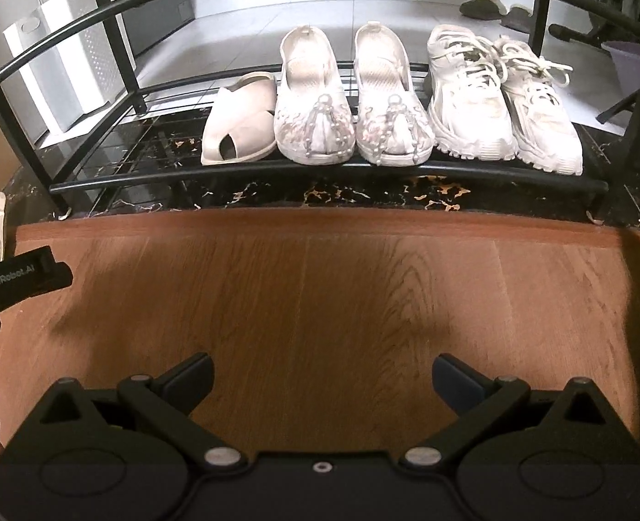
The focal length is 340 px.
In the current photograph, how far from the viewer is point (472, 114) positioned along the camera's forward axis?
0.973ft

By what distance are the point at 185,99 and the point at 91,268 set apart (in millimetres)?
423

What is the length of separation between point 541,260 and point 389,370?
0.202 meters

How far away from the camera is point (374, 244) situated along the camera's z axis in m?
0.331

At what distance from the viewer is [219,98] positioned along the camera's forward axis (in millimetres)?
375

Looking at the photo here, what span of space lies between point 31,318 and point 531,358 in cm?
54.5

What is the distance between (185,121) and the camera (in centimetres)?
53.6

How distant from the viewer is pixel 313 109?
0.957ft

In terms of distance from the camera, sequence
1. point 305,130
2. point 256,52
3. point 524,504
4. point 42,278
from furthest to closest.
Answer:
point 256,52 > point 305,130 > point 42,278 > point 524,504

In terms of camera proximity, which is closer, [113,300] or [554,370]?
[554,370]

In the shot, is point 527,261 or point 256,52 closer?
point 527,261

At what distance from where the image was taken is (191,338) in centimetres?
28.4

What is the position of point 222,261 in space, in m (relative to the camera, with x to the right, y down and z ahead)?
(-0.097, 0.000, 0.335)

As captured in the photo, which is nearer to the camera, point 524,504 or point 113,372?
point 524,504

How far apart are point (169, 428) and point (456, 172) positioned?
33.3 centimetres

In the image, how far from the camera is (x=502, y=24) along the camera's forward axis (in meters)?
0.942

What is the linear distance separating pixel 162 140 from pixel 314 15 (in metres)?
0.872

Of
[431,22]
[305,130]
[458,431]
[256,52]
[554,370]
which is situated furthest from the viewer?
[431,22]

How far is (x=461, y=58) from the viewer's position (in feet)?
1.042

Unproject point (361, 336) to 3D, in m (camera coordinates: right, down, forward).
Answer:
(0.034, 0.062, 0.274)

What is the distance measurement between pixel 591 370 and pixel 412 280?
0.642 ft

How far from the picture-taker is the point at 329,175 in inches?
15.76

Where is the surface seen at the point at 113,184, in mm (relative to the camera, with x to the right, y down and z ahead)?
(-255, -97, 362)
